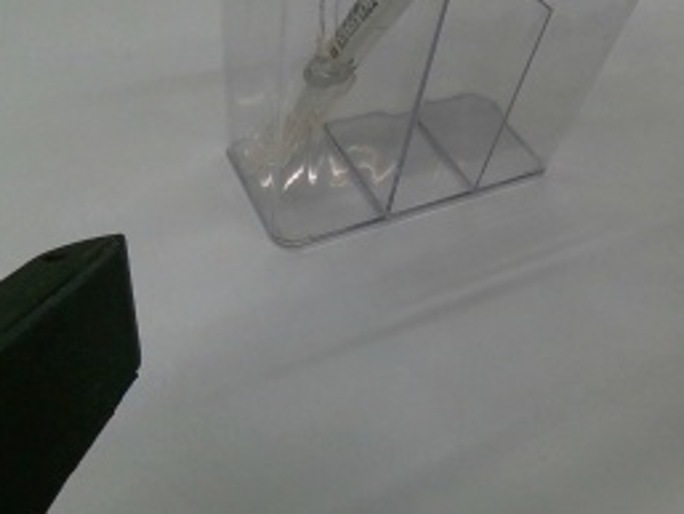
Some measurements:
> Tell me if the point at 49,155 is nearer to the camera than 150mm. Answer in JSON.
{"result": false}
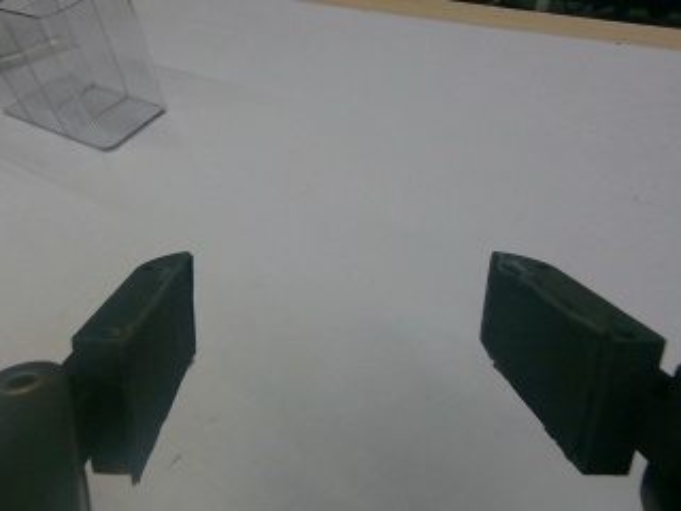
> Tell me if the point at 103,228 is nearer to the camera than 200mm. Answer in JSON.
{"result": false}
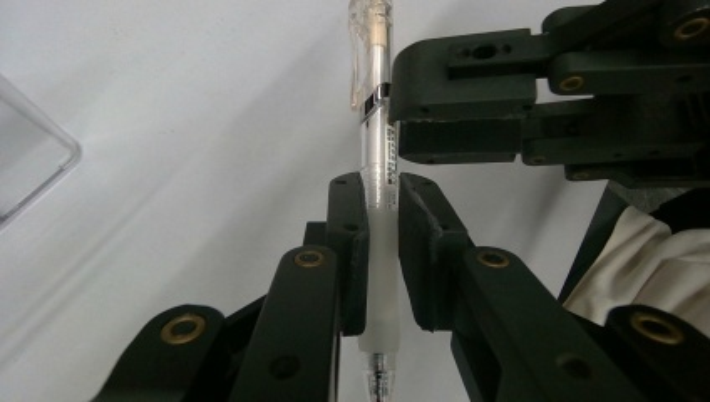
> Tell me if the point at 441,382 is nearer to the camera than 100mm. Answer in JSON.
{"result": false}
